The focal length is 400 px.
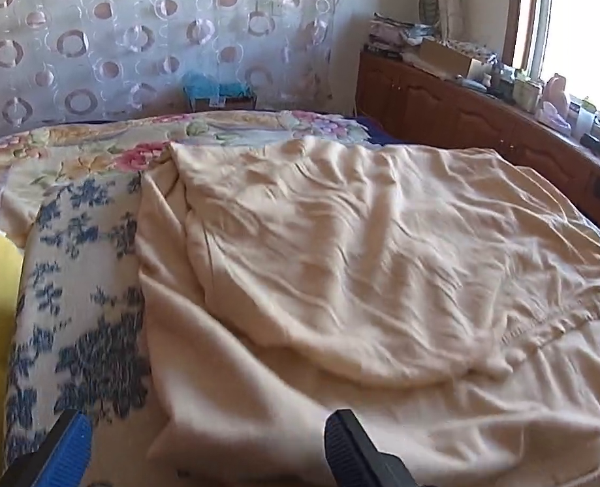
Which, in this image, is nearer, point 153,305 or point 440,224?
point 153,305

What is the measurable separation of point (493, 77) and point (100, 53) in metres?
1.826

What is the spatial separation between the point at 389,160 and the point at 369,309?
0.753ft

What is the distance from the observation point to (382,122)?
2149 mm

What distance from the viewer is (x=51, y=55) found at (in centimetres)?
145.7

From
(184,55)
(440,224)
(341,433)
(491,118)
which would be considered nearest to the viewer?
(341,433)

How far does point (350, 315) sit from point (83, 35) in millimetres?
1901

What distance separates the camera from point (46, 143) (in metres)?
1.015

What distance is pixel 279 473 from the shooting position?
0.121 metres

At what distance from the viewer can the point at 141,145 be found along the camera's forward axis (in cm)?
107.2

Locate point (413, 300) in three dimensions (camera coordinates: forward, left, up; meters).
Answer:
(0.221, -0.065, -0.030)

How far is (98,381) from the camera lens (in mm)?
156

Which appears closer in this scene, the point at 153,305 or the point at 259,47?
the point at 153,305

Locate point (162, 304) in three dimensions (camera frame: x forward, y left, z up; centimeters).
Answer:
(18.1, 6.5, -2.8)

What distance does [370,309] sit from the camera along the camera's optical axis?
21.1cm

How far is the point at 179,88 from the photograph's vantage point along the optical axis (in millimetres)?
1846

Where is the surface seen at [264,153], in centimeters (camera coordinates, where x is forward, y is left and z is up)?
(36.9, 3.1, 8.4)

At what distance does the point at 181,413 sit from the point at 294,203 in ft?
0.599

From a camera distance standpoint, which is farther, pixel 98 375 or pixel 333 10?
pixel 333 10

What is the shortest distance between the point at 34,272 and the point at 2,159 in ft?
3.192

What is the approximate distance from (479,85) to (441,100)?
20.9 cm

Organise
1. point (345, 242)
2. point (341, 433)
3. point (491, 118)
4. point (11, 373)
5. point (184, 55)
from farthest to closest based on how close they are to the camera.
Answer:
point (184, 55)
point (491, 118)
point (345, 242)
point (11, 373)
point (341, 433)

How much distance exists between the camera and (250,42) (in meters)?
1.872
